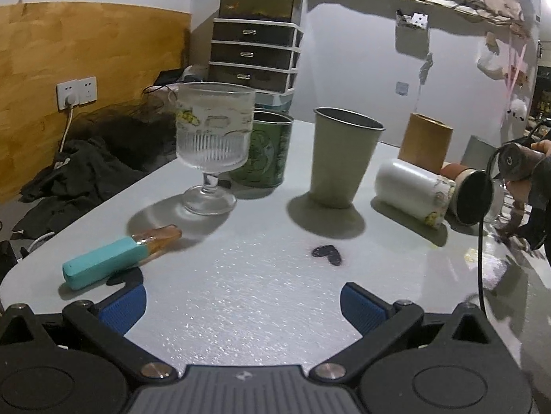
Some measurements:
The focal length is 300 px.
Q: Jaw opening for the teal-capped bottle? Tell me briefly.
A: For the teal-capped bottle, the width is 2.4 centimetres.
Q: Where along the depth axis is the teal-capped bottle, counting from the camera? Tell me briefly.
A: The z-distance from the camera to the teal-capped bottle is 20.6 centimetres.
